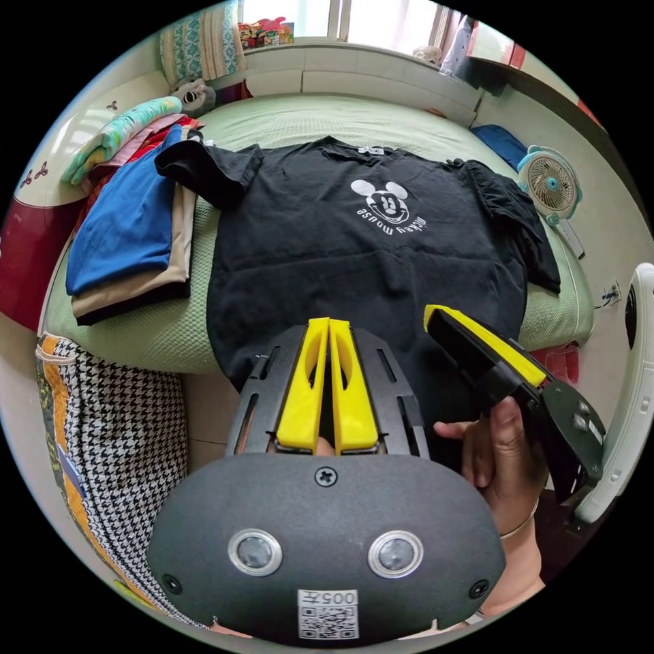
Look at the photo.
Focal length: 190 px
The camera is separated from the surface at [299, 425] by 2.6 in.
Relative to the camera, the surface at [439, 291] sits at a depth of 8.5 in.
From the lens, the surface at [199, 434] is about 20.6 in away.
Of the surface at [477, 314] and the surface at [472, 236], the one with the larger depth is the surface at [472, 236].
The range from the camera to the surface at [217, 424] is 21.4 in.
The distance from the camera to the surface at [198, 235] is 8.8 in.
